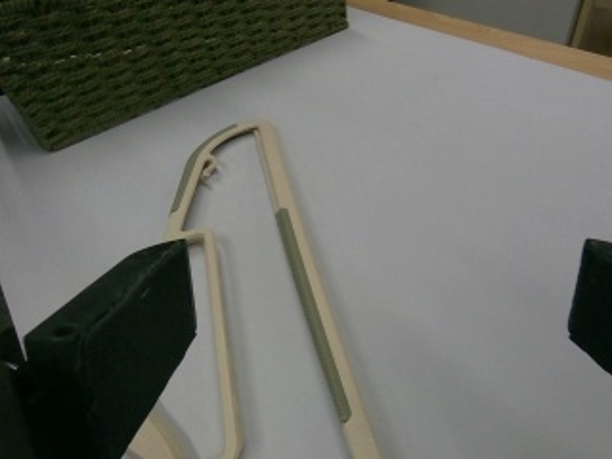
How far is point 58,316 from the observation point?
0.07 m

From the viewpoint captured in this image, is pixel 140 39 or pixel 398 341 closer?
pixel 398 341

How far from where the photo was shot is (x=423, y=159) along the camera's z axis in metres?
0.32

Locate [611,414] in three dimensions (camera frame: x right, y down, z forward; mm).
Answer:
(138, 84, 175)

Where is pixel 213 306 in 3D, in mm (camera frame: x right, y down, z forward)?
(-54, 46, 251)

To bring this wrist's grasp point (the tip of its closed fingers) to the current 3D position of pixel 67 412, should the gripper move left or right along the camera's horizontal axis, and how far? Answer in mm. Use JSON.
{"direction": "left", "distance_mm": 53}

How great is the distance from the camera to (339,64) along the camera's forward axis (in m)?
0.46

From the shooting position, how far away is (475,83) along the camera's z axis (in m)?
0.39

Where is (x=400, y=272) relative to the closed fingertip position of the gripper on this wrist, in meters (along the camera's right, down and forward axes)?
(0.039, 0.020, 0.139)

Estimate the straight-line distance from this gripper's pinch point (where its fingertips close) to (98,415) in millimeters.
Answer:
72

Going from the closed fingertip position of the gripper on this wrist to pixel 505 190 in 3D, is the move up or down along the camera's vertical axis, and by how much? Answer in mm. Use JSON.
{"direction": "up", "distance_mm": 34}

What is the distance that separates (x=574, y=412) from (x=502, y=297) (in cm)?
6.6

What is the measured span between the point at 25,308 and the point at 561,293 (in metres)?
0.32

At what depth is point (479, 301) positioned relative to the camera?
0.23 m

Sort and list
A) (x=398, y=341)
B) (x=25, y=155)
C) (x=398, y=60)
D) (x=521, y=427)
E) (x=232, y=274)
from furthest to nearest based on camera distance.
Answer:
1. (x=398, y=60)
2. (x=25, y=155)
3. (x=232, y=274)
4. (x=398, y=341)
5. (x=521, y=427)

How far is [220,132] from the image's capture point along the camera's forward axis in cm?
38.0

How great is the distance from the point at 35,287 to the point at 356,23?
46.9cm

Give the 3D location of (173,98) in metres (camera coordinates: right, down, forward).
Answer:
(-0.136, -0.136, 0.444)

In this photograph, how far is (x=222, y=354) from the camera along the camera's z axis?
0.23 m

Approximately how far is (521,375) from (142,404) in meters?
0.18

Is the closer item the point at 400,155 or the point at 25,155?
the point at 400,155

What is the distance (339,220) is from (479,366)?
0.13 metres

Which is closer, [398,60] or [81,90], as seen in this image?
[81,90]

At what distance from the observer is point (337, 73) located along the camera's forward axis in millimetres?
446

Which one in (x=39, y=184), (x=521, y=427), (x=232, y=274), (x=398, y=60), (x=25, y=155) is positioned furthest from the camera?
(x=398, y=60)

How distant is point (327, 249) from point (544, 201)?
0.15 metres

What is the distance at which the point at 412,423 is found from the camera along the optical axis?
0.19 meters
